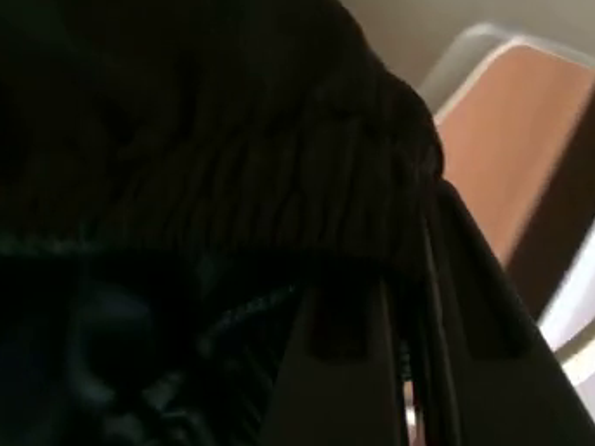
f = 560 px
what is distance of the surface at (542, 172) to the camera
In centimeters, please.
61.3 centimeters
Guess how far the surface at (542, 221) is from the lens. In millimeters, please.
614 millimeters
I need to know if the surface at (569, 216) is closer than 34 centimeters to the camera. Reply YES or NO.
NO
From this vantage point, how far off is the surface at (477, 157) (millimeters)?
581 millimeters
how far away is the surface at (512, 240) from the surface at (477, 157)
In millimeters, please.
125 millimeters
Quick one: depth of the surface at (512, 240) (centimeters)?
64.1 centimeters
